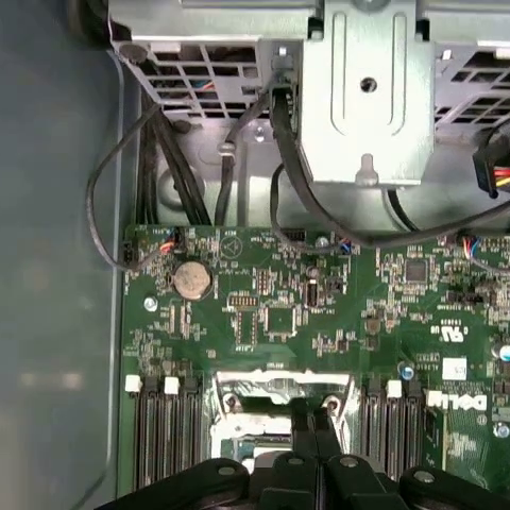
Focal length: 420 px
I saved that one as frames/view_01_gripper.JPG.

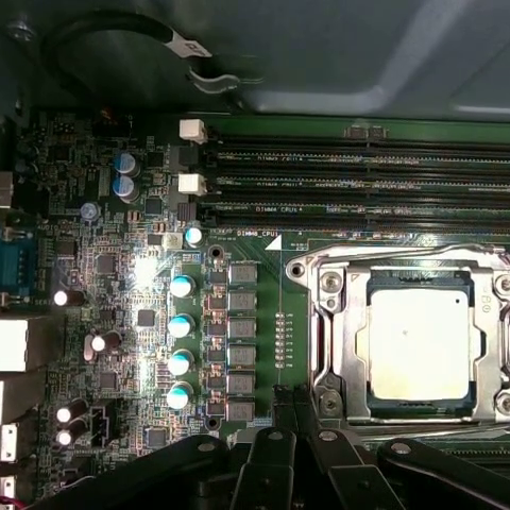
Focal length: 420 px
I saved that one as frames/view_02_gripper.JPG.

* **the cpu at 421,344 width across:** 3.9 centimetres
